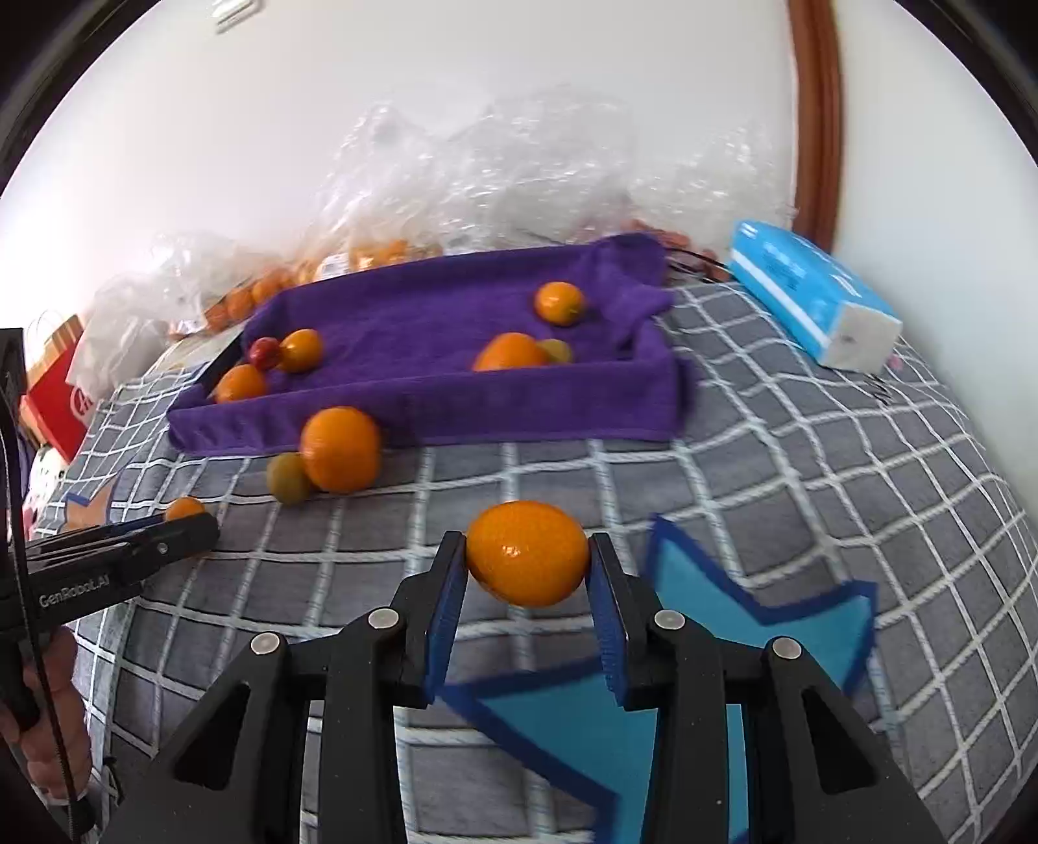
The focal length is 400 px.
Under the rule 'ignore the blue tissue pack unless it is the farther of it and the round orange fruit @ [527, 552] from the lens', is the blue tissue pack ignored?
no
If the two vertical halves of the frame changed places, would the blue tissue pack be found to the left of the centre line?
yes
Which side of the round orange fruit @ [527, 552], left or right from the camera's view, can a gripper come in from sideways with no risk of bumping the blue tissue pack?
left
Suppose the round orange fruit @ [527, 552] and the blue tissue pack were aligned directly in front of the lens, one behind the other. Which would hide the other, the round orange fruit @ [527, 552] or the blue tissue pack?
the round orange fruit
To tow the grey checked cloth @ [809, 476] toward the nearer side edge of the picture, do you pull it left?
no
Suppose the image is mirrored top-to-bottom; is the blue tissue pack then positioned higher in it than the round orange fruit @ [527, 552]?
no
